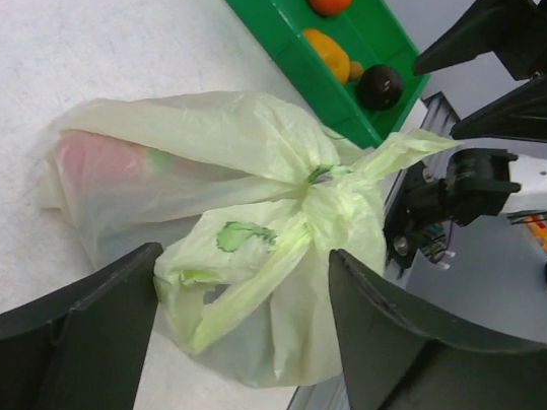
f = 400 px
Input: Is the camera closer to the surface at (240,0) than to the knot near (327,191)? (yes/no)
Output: no
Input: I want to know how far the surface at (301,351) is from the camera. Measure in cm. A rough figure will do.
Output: I'd say 32 centimetres.
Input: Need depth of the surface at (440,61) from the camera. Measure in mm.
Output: That's 337 millimetres.
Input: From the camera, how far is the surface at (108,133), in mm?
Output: I'd estimate 270 millimetres.
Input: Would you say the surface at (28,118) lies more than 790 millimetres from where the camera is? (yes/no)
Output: no
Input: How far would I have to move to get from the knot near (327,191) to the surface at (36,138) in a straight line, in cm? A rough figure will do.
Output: approx 26 centimetres
